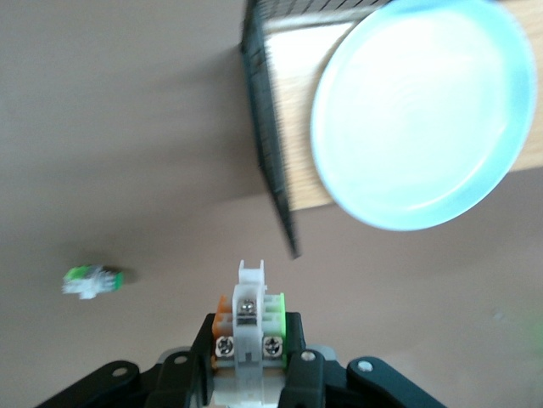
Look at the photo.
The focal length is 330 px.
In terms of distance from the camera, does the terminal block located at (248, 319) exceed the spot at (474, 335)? Nope
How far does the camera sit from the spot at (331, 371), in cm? Approximately 11.5 cm.
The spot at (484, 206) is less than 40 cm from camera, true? Nope
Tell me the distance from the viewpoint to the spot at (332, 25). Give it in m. 0.245 m or so.
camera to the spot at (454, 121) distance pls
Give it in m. 0.281 m from the camera.
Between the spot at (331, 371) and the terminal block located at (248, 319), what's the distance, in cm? Estimated: 3.5 cm.
